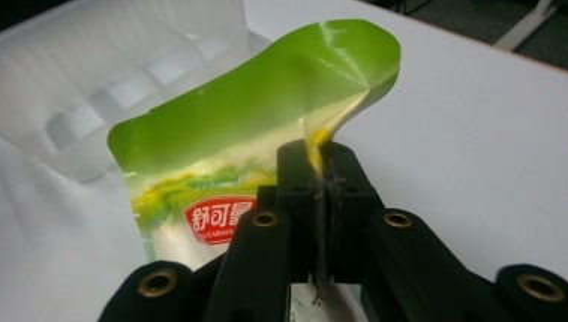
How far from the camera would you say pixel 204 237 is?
0.366 ft

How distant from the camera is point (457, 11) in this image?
151.9cm

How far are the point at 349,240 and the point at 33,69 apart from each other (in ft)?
1.269

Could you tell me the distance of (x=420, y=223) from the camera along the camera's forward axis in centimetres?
7.1

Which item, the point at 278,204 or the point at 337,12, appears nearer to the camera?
the point at 278,204

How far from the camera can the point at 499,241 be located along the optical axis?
0.227 meters

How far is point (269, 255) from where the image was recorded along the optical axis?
2.39 inches

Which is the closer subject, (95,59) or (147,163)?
(147,163)

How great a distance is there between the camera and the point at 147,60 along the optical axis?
1.296 feet

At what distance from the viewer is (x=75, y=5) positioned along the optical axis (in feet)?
1.064

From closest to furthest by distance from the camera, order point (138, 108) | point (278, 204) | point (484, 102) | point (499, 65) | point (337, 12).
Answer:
point (278, 204) → point (138, 108) → point (484, 102) → point (499, 65) → point (337, 12)

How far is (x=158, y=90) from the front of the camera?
0.285m

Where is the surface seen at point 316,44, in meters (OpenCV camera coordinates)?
(0.011, -0.039, 0.109)

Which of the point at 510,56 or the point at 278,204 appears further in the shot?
the point at 510,56

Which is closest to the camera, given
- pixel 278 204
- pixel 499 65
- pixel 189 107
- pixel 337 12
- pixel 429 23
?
pixel 278 204

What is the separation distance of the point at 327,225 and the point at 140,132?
0.093 meters

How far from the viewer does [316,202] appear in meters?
0.081

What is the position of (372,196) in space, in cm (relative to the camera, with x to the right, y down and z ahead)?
(2.1, 0.8, 7.7)

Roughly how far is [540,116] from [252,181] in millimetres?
294

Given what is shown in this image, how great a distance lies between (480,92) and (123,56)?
38.7 centimetres

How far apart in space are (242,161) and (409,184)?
18.3 centimetres

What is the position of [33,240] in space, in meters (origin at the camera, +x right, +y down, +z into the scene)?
(-0.209, 0.067, 0.269)

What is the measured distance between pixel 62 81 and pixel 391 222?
39.9cm
